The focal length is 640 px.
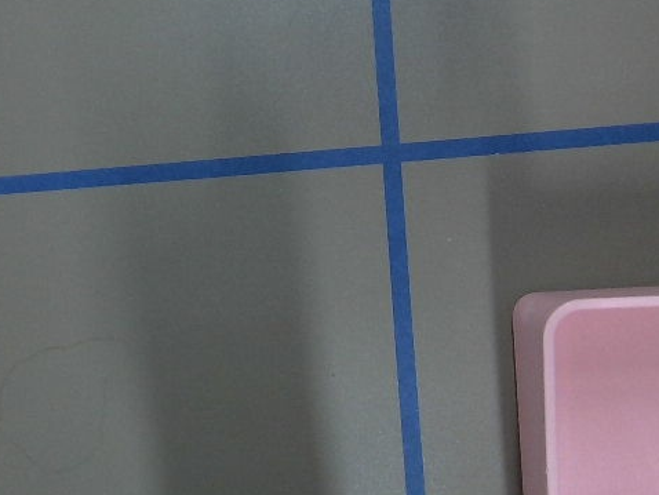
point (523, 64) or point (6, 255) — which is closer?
point (523, 64)

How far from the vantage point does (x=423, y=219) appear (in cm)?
34.3

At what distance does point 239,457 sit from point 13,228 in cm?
17.9

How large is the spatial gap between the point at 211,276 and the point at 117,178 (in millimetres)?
75

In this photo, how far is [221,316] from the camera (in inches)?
13.92

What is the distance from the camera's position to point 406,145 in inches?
13.46

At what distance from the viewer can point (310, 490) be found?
35.5 centimetres

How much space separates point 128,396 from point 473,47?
0.268 meters

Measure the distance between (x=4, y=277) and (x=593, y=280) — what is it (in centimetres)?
32.3

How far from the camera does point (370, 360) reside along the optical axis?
34.9 cm

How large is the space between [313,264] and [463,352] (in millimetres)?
94

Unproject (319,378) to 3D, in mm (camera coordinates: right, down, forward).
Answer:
(-6, 71, 352)

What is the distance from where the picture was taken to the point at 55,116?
35.4 centimetres

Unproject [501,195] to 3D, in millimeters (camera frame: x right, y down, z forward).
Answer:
(92, -28, 340)

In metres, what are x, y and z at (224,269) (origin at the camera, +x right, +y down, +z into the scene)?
(-0.058, 0.012, 0.352)

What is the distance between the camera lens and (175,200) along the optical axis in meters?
0.352

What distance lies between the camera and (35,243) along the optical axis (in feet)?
1.176

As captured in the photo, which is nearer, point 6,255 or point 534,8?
point 534,8

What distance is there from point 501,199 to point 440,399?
113 millimetres

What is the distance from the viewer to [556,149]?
13.24 inches
